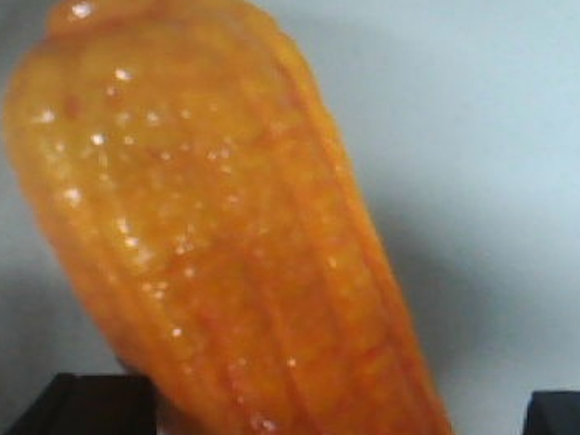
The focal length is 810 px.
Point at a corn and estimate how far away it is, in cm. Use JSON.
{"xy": [178, 159], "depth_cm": 10.9}
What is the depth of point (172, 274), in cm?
11.0
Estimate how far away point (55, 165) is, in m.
0.108
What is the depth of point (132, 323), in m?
0.112
